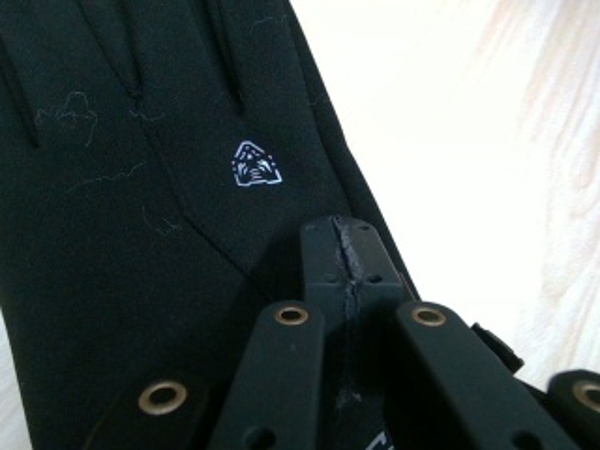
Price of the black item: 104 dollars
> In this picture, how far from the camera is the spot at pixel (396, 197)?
5.6 in
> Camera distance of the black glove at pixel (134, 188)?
4.0 in
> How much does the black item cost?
104 dollars
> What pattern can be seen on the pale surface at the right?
a light wood grain
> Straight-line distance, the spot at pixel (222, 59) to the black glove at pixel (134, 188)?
2.3 in
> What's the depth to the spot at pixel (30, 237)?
3.5 in
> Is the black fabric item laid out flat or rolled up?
It is laid out flat.
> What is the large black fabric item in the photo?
It is a glove.
